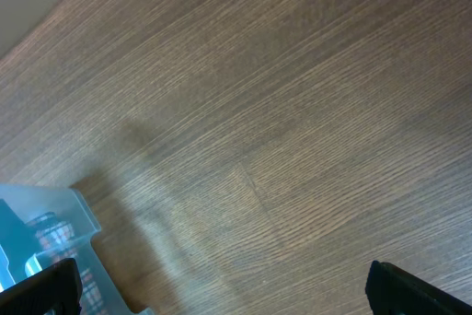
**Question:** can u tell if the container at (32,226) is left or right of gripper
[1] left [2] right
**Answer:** [1]

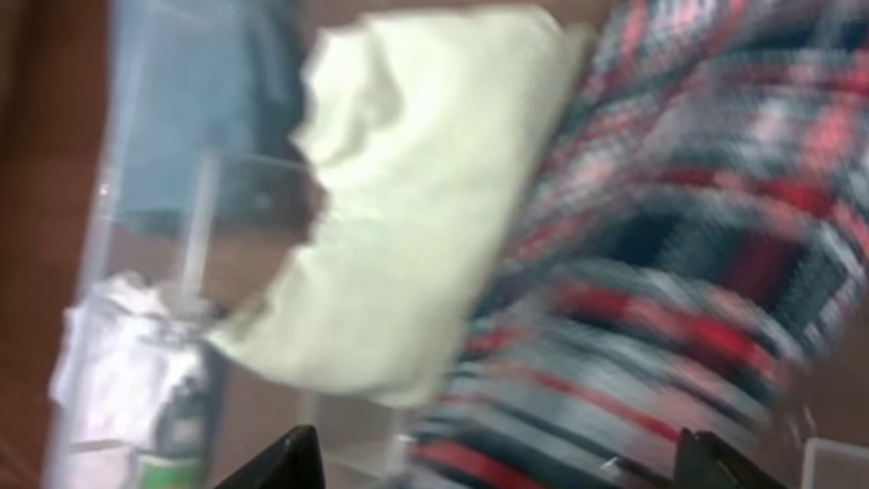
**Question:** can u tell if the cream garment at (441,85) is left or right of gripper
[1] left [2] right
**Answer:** [1]

